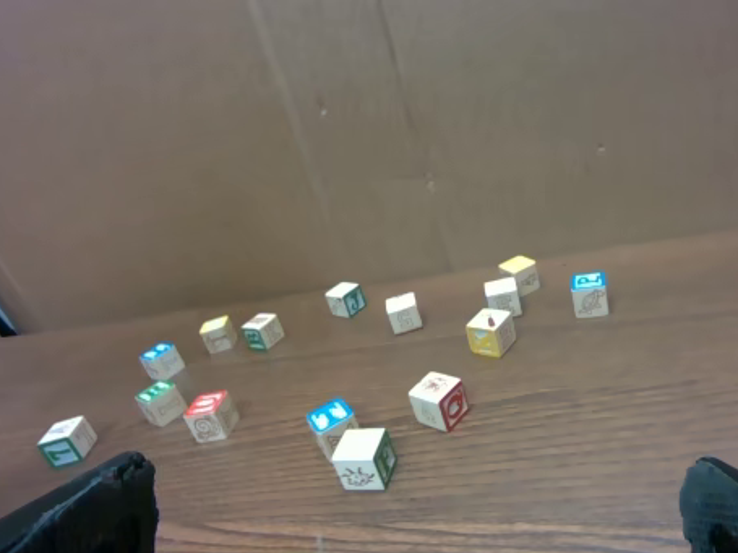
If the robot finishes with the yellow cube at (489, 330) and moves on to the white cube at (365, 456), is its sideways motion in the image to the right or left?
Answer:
left
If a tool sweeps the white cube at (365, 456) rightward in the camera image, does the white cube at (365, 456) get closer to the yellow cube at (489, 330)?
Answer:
yes
